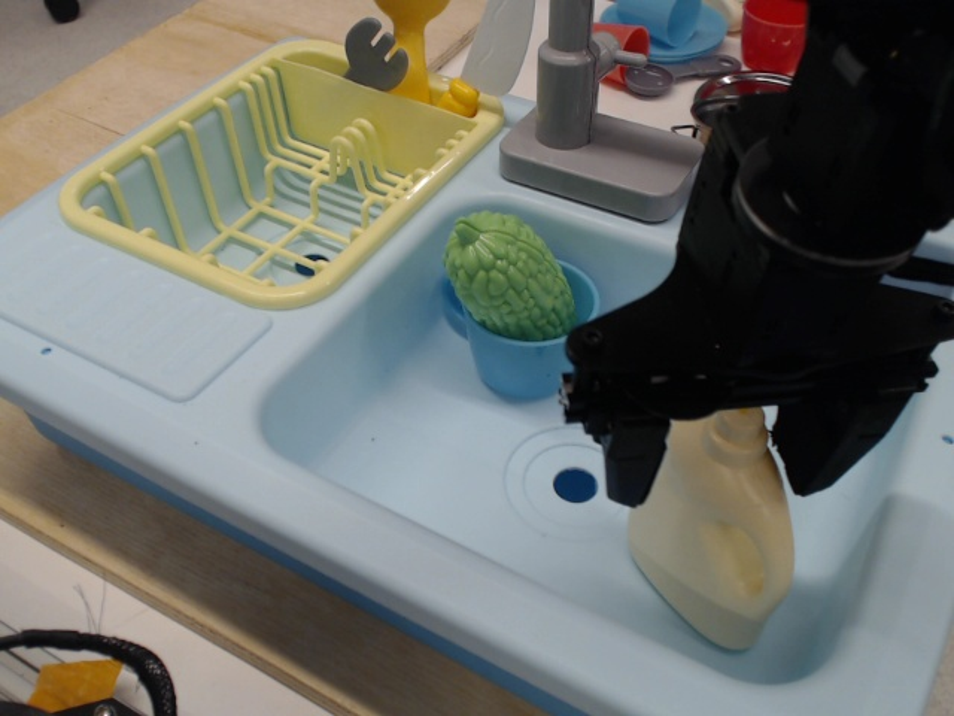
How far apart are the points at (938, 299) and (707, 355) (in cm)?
6.7
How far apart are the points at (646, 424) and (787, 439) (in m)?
0.074
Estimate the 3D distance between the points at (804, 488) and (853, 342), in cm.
6.3
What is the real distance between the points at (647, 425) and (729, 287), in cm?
3.9
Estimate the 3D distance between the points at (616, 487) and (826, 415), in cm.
6.2
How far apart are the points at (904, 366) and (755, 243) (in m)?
0.069
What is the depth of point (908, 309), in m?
0.229
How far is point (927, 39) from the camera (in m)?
0.162
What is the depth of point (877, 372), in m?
0.234
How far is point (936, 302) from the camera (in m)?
0.231
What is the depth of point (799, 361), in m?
0.217
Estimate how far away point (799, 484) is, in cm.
27.0
